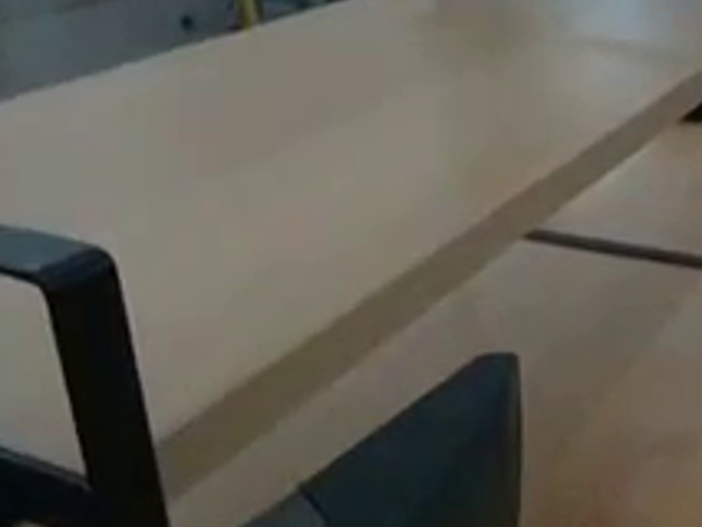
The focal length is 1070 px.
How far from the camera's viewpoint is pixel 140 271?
0.744ft

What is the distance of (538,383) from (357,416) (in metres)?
0.076

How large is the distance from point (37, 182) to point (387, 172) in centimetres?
8.6

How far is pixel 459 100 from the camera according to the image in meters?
0.326

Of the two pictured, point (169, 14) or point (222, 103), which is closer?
point (222, 103)

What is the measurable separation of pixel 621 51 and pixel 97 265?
0.261m

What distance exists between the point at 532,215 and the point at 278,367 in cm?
9.1

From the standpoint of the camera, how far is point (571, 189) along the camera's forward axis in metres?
0.272

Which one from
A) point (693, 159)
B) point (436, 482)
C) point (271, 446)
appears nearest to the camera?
point (436, 482)

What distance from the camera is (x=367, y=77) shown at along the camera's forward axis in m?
0.362

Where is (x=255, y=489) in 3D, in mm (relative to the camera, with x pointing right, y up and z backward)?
(-32, -81, -407)

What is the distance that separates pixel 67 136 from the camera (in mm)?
326

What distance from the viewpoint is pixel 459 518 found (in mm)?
80

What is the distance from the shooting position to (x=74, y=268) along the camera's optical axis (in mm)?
153

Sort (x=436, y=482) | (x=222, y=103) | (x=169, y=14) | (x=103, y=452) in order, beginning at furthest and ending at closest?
1. (x=169, y=14)
2. (x=222, y=103)
3. (x=103, y=452)
4. (x=436, y=482)

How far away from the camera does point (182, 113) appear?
33.9cm

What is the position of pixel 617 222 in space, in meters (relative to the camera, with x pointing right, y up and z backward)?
(0.152, 0.023, -0.596)

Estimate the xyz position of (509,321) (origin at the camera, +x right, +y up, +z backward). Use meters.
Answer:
(0.075, -0.027, -0.502)

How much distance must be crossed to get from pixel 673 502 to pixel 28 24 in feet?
15.285

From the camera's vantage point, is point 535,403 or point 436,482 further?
point 535,403

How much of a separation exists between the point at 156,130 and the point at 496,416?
246 mm

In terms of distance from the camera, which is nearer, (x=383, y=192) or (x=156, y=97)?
(x=383, y=192)

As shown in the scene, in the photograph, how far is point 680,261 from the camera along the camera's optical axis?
538mm
